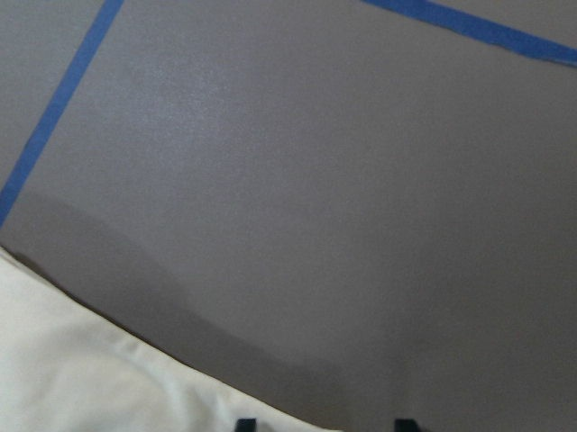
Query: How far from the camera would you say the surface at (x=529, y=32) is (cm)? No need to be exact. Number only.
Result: 17
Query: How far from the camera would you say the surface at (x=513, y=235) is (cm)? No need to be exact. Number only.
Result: 16
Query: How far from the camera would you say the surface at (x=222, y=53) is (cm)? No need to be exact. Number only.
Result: 20
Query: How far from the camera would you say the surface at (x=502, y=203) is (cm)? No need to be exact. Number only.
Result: 16
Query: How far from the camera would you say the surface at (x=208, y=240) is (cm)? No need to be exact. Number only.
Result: 18
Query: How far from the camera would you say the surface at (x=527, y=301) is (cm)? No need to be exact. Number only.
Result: 16
